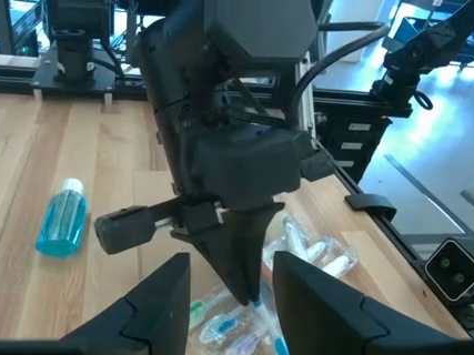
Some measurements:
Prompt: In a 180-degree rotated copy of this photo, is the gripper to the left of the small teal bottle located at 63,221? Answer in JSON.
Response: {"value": "yes"}

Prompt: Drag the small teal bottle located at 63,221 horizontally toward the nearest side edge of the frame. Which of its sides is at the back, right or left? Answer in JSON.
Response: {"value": "right"}

